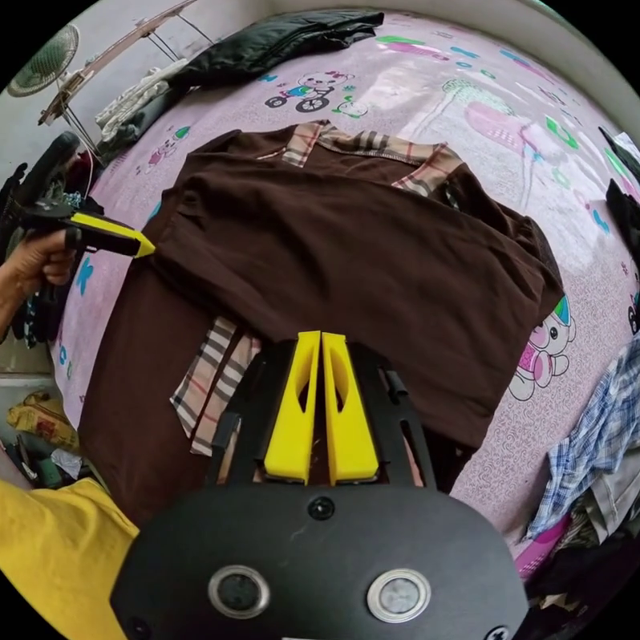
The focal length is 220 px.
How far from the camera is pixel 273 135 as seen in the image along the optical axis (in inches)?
11.36

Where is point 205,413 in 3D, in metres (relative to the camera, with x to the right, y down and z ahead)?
(-0.127, 0.102, 0.216)

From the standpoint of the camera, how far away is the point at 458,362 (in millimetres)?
174

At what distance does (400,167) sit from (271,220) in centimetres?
16.9

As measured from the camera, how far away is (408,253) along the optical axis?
8.00 inches

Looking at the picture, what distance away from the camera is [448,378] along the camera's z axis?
0.172 meters

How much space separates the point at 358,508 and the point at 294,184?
0.291 metres

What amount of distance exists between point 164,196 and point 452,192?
0.428m

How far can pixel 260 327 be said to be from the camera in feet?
0.676

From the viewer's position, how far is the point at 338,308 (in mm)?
210

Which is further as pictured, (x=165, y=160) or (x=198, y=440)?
(x=165, y=160)

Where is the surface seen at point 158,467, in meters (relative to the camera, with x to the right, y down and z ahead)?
(-0.230, 0.205, 0.224)

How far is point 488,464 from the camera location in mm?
168

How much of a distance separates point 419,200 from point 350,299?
131 mm

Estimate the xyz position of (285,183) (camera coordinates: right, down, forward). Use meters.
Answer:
(-0.042, -0.168, 0.246)

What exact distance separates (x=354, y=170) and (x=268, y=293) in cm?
18.5

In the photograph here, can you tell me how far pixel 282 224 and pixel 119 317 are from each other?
1.038ft

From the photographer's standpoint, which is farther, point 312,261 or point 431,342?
point 312,261

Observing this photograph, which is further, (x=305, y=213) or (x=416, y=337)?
(x=305, y=213)

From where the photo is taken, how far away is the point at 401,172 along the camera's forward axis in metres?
0.226

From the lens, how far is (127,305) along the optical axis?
28.7 cm
